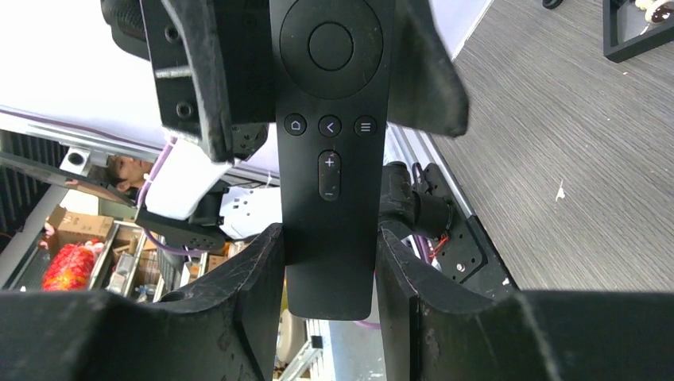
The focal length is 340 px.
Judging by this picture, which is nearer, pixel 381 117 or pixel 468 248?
pixel 381 117

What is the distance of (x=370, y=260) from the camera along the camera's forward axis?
0.461 ft

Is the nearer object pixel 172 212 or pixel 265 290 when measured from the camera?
pixel 265 290

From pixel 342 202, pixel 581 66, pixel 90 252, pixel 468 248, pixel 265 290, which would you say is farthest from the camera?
pixel 90 252

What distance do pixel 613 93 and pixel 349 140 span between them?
0.350 meters

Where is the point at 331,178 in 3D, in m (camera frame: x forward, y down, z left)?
(0.125, -0.005, 0.003)

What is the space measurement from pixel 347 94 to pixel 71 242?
3.755 meters

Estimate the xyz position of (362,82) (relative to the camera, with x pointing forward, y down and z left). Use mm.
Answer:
(109, -35, -7)

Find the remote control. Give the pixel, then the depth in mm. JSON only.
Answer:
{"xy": [329, 159], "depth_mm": 122}

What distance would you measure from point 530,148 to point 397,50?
34.6 cm

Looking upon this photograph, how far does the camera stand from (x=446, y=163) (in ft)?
1.774

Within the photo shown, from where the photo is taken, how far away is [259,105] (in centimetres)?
15.7

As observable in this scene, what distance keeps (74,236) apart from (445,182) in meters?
3.558

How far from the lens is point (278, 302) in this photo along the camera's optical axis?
0.435 feet

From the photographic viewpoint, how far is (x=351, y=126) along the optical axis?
11.6 cm

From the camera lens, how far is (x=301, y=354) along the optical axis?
0.810 metres

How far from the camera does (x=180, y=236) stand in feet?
1.461

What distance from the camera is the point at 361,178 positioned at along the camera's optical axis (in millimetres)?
125
